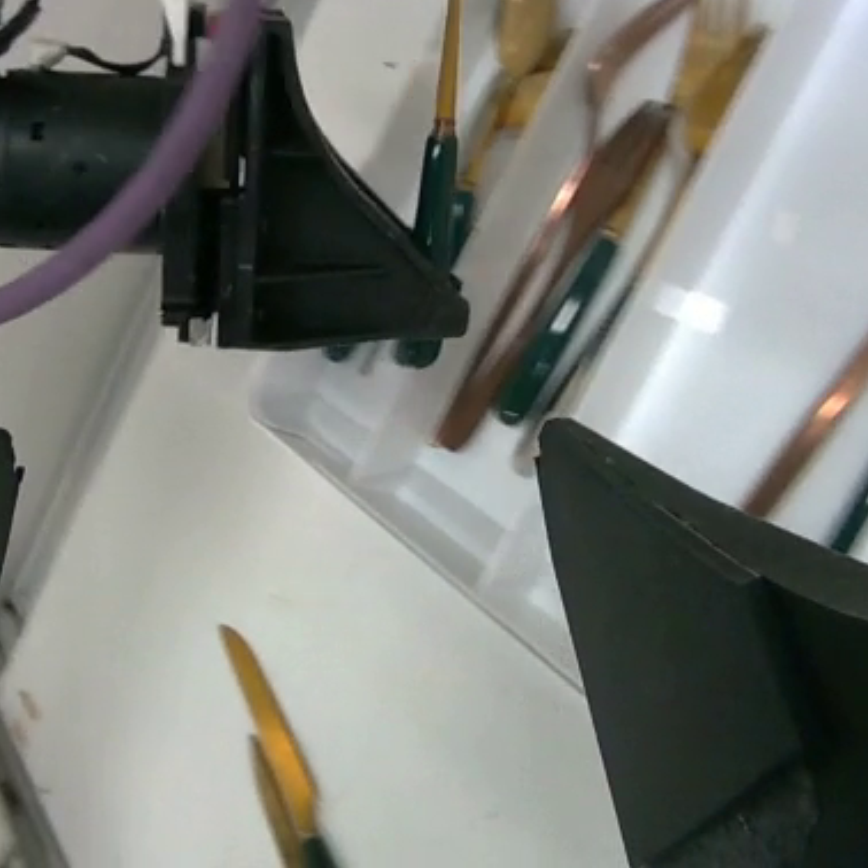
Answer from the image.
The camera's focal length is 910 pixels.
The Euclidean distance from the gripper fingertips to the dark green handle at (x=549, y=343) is 23.3 cm.
